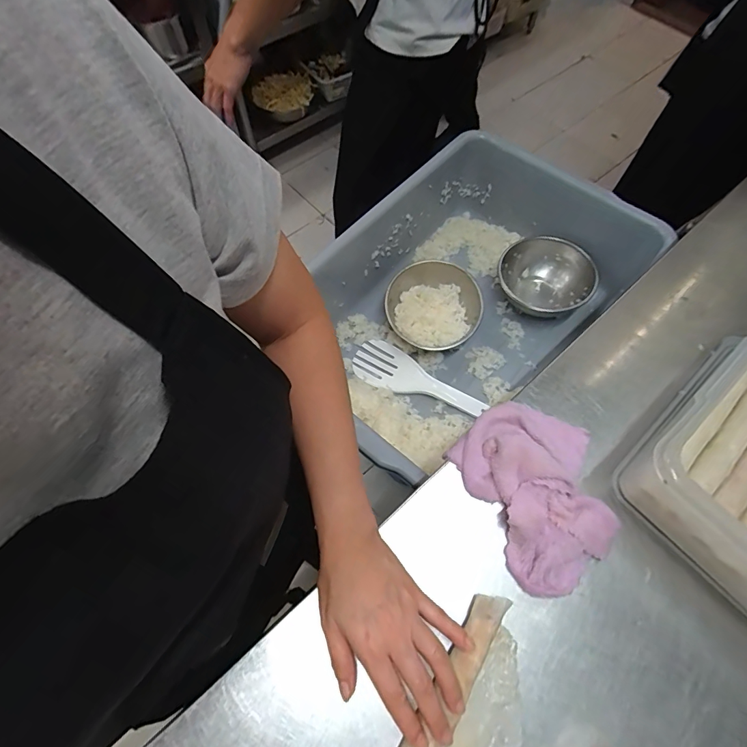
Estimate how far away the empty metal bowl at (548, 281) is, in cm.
79.3
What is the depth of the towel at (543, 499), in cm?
40.6
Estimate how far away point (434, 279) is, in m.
0.75
